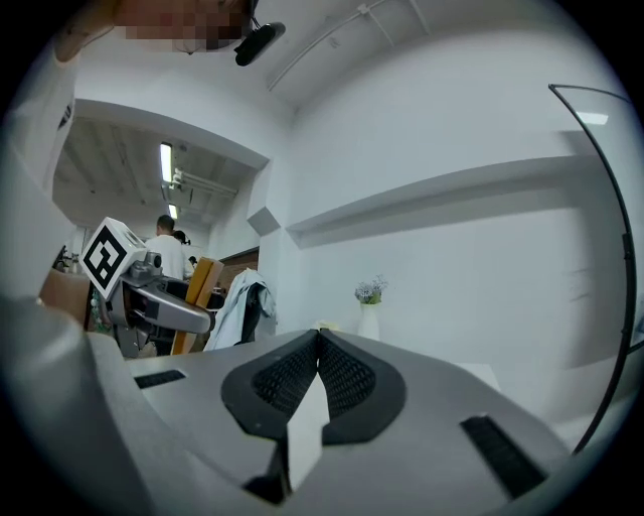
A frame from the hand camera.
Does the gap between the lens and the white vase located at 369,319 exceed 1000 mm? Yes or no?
No

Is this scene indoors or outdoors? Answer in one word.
Indoors

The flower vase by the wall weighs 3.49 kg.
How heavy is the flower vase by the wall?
The flower vase weighs 3.49 kg.

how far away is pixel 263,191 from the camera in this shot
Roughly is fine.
Approx. 1195 mm

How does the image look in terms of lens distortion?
Strong fisheye distortion with dark corners

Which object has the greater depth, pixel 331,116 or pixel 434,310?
Pixel 331,116

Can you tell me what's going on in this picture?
A fisheye view shows a gripper with dark textured fingers holding a thin white piece in a white-walled room, with another device bearing a black-and-white marker on the left and people in the background.

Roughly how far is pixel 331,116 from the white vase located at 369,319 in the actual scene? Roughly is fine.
Approx. 1549 mm

